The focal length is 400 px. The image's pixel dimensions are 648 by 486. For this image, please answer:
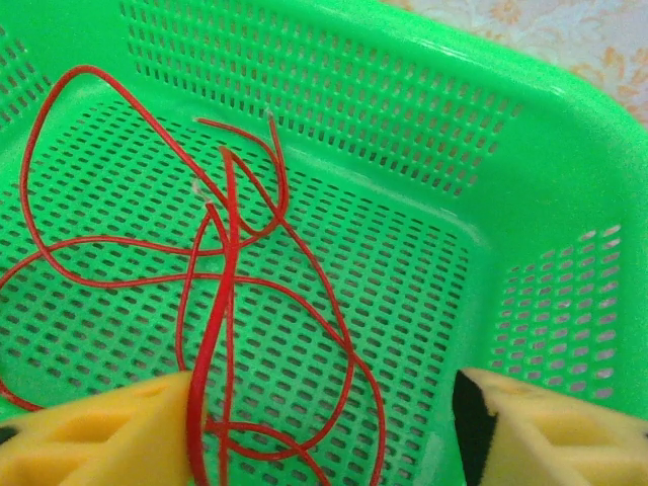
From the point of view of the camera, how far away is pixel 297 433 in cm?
18.9

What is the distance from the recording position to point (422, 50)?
19.7 cm

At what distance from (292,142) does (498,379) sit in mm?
215

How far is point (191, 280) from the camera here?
0.725ft

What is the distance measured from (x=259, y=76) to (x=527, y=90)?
15.0cm

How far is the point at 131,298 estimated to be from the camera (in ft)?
0.702

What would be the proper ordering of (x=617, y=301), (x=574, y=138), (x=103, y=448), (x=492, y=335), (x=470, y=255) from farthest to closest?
(x=470, y=255) > (x=492, y=335) > (x=574, y=138) > (x=617, y=301) > (x=103, y=448)

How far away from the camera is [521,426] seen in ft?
0.214

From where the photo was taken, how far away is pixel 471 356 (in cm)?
21.2

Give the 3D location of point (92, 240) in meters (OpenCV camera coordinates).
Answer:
(-0.127, -0.002, 0.222)

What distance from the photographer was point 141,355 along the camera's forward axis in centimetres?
20.0

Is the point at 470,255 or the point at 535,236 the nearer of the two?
the point at 535,236

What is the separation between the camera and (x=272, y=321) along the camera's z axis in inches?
8.43

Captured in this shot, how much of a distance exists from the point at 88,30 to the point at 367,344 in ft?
0.849

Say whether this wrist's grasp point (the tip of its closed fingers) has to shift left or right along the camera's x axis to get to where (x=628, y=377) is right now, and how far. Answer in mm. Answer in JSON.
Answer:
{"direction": "right", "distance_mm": 101}

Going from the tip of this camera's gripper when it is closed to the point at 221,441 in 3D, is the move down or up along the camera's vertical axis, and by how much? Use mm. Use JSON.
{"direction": "down", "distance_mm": 57}

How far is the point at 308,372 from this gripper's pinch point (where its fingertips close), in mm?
114

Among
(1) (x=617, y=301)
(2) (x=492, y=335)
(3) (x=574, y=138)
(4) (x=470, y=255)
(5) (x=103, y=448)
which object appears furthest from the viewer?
(4) (x=470, y=255)

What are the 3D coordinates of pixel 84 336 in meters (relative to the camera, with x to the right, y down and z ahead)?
(-0.120, 0.048, 0.203)

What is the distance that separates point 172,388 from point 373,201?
194 millimetres

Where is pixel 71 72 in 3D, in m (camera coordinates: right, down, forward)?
(-0.161, -0.111, 0.256)

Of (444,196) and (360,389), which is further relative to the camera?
(444,196)

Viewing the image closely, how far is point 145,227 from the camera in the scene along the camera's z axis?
0.768 feet

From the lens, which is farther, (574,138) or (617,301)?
(574,138)

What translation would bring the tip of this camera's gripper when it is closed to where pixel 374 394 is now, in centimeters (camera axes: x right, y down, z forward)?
(2.7, 4.1, 10.7)

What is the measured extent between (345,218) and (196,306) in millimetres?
102

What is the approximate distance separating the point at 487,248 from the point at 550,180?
2.22 inches
